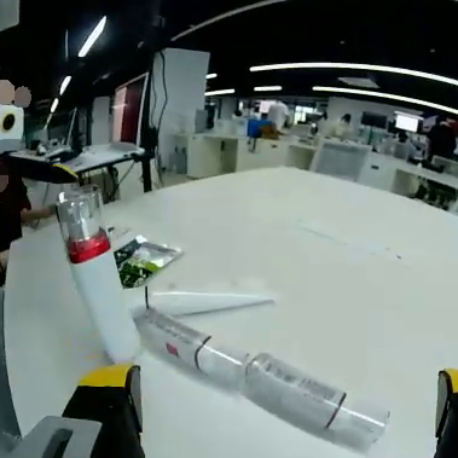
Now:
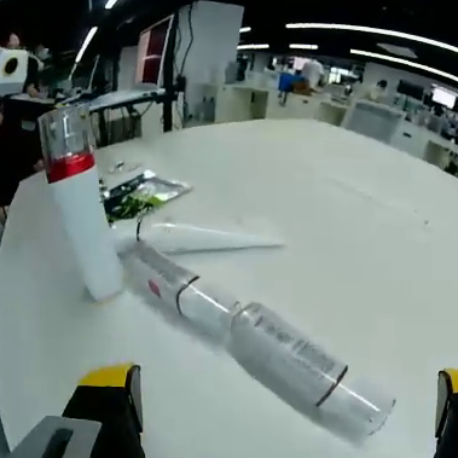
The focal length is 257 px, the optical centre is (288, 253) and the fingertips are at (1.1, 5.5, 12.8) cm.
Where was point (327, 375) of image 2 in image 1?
[330, 402]
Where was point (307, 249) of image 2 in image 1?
[297, 300]
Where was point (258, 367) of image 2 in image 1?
[271, 405]
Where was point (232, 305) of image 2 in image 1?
[243, 357]
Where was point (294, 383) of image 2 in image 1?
[304, 413]
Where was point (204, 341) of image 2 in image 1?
[222, 389]
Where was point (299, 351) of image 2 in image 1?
[304, 386]
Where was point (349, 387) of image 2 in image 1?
[350, 408]
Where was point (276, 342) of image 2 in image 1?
[284, 383]
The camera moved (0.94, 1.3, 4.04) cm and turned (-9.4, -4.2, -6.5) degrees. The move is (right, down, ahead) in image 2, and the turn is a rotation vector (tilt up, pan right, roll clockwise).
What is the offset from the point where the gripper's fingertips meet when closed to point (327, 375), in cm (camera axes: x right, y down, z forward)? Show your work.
Same point in image 1: (330, 402)
Lens distortion: too large to triangulate
Estimated depth ≈ 14.3 cm
Right of the camera ≈ 2.4 cm
Down from the camera ≈ 7.4 cm
From the fingertips = (right, down, depth) − fingertips = (2.4, 7.4, 14.3) − (1.1, 5.5, 12.8) = (1.3, 1.9, 1.5) cm
Between the fingers? no
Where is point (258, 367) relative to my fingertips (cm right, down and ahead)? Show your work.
Same point in image 1: (271, 405)
Lens distortion: too large to triangulate
Estimated depth ≈ 17.0 cm
Right of the camera ≈ -2.2 cm
Down from the camera ≈ 8.2 cm
From the fingertips = (right, down, depth) − fingertips = (-2.2, 8.2, 17.0) − (1.1, 5.5, 12.8) = (-3.3, 2.7, 4.2) cm
Between the fingers? no
